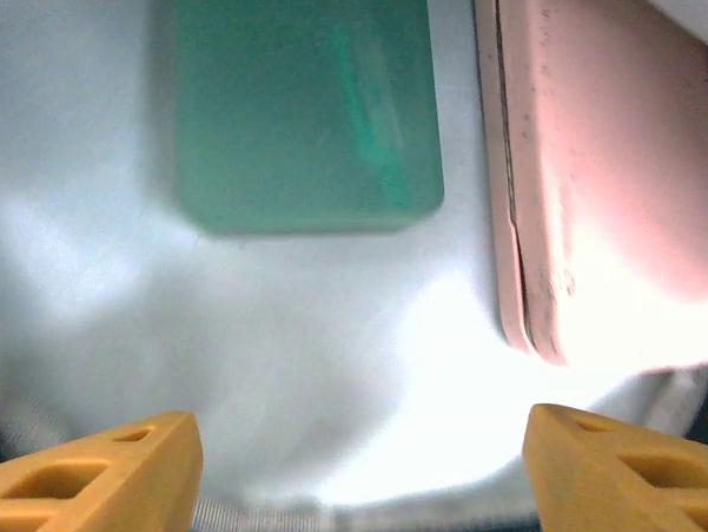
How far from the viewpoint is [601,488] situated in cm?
6.6

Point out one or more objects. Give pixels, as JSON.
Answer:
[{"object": "pencil case", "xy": [607, 181]}]

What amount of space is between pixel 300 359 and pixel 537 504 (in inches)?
3.03

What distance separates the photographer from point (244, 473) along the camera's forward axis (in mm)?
134

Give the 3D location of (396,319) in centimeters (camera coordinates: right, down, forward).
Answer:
(1.4, 1.7, 15.1)

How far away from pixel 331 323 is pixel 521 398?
0.070m

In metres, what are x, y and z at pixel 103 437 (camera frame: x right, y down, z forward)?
(-0.044, 0.030, 0.080)

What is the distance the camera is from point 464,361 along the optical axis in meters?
0.154

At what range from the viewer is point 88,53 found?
0.134 m

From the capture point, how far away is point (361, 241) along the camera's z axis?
152 mm

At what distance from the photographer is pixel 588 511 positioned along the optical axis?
0.231ft

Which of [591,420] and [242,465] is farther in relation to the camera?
[242,465]

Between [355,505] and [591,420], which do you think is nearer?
[591,420]

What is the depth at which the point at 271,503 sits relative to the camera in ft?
0.441

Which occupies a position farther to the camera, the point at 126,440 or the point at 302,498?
the point at 302,498

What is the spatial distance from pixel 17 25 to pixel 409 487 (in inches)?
6.98

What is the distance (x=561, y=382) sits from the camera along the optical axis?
16.1 centimetres

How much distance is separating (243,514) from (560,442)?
9.5 centimetres
